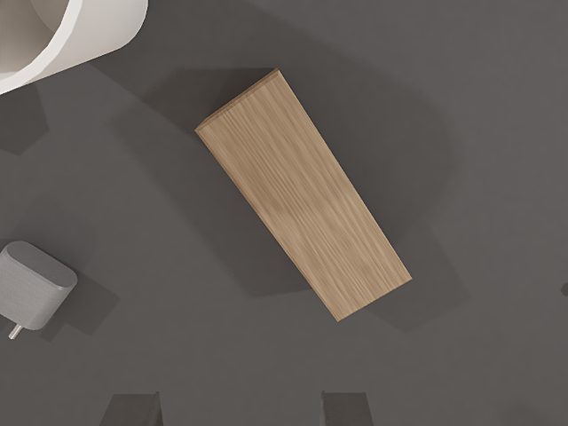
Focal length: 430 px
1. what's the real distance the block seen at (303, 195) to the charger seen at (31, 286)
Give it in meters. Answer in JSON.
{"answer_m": 0.154}
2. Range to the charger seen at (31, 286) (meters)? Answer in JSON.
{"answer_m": 0.228}
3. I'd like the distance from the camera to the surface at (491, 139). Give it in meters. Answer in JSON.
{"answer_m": 0.230}
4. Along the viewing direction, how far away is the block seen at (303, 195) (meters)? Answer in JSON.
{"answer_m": 0.198}
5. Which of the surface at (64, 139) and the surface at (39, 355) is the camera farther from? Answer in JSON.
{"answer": "surface at (39, 355)"}
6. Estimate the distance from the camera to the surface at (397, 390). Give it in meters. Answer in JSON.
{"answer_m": 0.288}
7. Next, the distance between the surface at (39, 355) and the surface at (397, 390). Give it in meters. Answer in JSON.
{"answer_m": 0.232}
